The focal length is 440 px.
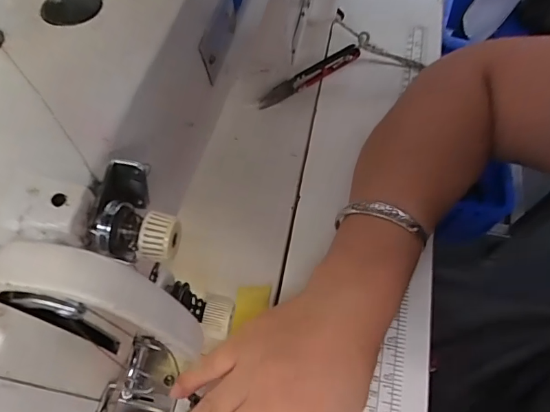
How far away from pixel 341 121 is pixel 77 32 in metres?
0.304

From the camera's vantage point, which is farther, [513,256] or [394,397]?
[513,256]

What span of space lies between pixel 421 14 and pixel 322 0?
18.5 cm

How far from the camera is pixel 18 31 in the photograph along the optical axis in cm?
15.1

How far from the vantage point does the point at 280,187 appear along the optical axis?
37.6 centimetres

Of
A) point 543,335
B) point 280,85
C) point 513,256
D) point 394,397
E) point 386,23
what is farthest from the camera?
point 513,256

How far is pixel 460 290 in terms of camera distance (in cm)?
53.5

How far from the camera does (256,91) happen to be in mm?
404

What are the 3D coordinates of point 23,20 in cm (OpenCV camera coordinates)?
(-9.1, -6.7, 15.4)

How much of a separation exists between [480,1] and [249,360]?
75.6cm

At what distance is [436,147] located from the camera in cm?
32.9

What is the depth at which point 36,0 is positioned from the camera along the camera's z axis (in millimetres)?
158

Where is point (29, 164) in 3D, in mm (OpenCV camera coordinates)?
(-72, -12, 125)

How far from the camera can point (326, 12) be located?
0.544m

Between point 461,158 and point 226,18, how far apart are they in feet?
0.668

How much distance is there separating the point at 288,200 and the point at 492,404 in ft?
0.924

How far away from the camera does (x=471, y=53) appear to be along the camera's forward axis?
0.357 meters

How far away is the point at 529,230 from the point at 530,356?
0.602m

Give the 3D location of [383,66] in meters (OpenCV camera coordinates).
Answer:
(0.107, -0.139, 0.445)

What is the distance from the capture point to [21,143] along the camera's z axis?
127 millimetres

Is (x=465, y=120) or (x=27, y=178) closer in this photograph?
(x=27, y=178)

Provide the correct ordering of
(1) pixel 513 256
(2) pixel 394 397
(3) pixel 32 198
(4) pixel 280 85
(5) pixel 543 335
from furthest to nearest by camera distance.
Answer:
1. (1) pixel 513 256
2. (5) pixel 543 335
3. (4) pixel 280 85
4. (2) pixel 394 397
5. (3) pixel 32 198

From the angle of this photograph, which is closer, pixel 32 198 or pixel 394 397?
pixel 32 198
